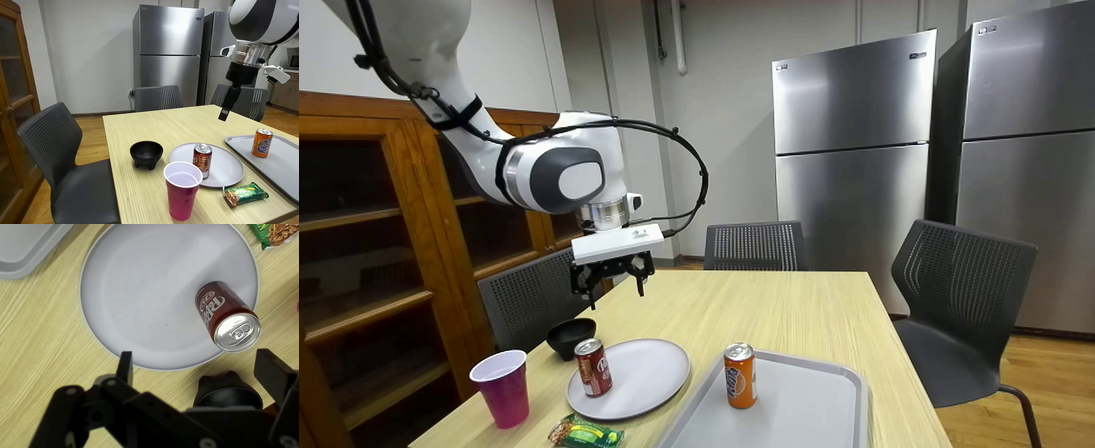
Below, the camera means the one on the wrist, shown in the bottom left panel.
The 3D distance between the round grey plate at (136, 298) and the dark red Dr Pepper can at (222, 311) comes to 14.2 cm.
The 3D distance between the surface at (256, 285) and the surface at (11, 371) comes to 45.8 cm.
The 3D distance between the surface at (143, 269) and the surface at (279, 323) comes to 24.2 cm.
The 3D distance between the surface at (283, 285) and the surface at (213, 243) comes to 13.1 cm.
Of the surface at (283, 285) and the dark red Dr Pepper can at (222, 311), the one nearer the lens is the dark red Dr Pepper can at (222, 311).
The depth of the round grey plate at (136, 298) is 35.2 cm.
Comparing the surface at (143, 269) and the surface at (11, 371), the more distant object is the surface at (11, 371).
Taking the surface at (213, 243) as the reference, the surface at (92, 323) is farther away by 6.2 cm.
